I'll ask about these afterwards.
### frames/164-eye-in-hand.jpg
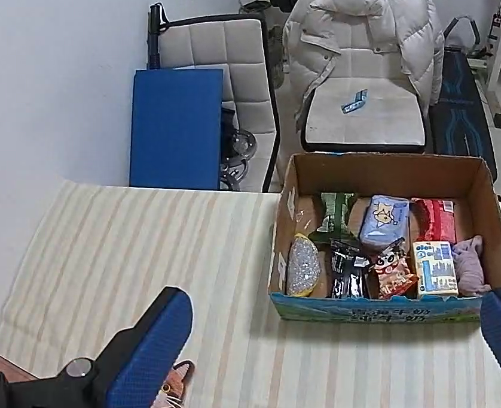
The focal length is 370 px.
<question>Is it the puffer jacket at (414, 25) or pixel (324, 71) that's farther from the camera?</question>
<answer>pixel (324, 71)</answer>
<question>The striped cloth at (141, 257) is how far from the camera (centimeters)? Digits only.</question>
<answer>66.5</answer>
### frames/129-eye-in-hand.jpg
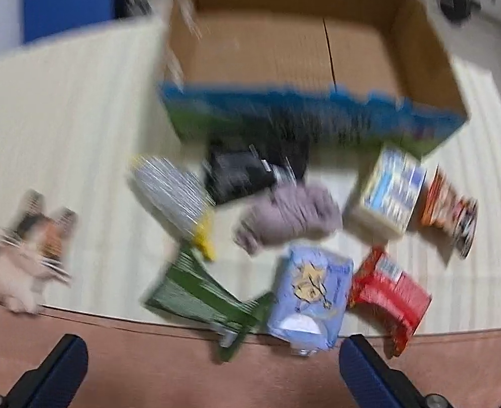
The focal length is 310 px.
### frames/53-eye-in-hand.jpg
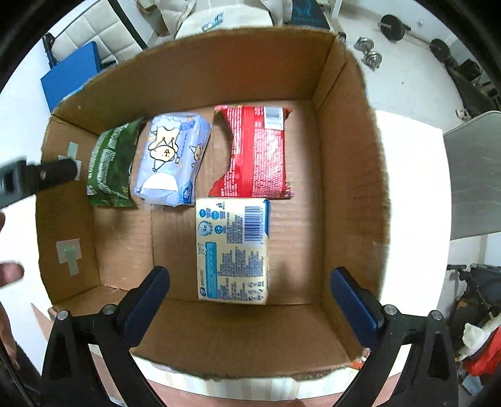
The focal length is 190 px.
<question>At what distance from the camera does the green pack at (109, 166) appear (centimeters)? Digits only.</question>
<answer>18.2</answer>
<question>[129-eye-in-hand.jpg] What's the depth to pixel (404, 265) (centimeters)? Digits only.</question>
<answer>31.9</answer>
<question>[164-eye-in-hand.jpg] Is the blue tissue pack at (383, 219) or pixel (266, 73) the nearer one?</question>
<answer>blue tissue pack at (383, 219)</answer>
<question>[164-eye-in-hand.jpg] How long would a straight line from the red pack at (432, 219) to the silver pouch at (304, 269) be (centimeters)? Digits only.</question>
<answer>22.0</answer>
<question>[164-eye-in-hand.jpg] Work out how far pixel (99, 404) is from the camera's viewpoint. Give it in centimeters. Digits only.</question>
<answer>7.3</answer>
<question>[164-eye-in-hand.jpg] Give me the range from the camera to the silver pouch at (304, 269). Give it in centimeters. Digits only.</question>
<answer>54.6</answer>
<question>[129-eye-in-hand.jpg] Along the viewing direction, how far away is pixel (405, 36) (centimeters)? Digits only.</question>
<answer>38.1</answer>
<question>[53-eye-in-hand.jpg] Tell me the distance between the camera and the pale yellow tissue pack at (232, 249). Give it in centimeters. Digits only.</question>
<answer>17.2</answer>
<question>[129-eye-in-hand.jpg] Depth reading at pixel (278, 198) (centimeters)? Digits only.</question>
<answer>31.5</answer>
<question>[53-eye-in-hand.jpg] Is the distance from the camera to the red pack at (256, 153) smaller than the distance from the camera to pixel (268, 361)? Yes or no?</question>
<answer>no</answer>
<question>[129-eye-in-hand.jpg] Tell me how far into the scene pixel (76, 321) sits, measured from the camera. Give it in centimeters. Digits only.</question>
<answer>28.5</answer>
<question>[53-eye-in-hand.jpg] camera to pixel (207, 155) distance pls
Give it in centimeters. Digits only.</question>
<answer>21.2</answer>
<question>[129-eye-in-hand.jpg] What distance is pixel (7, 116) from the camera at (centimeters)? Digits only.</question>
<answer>36.3</answer>
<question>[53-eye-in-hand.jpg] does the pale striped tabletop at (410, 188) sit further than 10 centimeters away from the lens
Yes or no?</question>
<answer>yes</answer>
